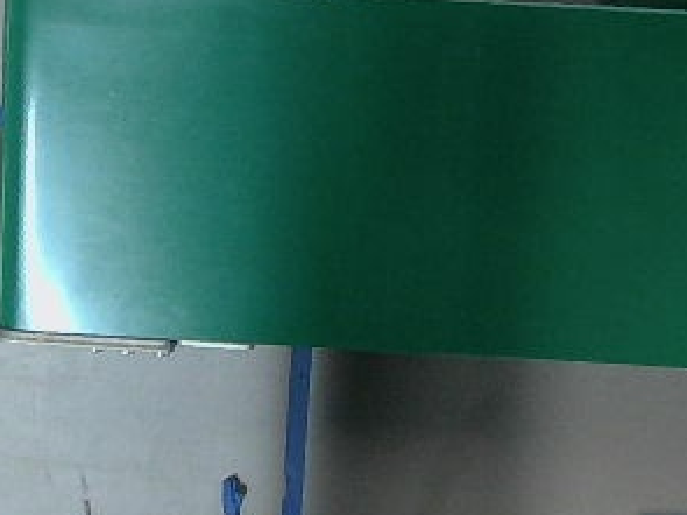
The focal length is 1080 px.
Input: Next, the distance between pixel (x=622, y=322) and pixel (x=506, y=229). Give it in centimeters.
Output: about 6.3 centimeters
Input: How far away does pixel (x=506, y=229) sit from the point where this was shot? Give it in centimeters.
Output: about 46.0 centimeters
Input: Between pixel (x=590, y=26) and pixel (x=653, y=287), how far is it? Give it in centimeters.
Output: about 11.2 centimeters
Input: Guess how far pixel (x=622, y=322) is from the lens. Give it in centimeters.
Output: about 47.2 centimeters
